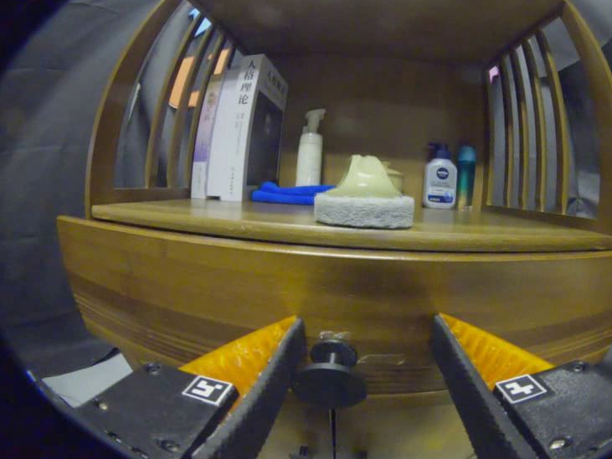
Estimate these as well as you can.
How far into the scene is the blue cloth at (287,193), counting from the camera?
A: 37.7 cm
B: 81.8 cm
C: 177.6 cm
A
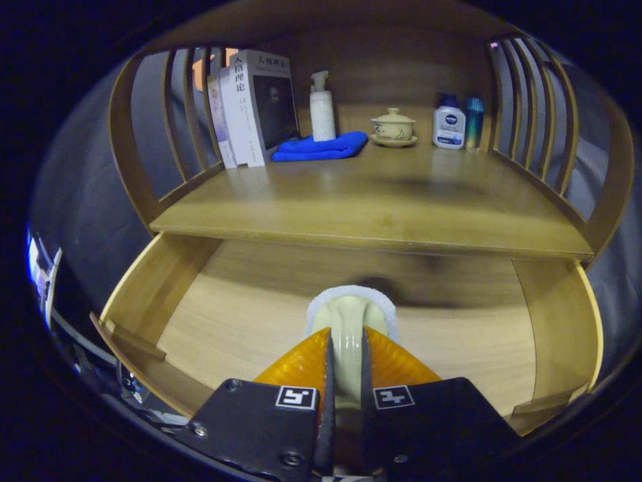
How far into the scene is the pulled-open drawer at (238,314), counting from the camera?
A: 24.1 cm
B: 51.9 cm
A
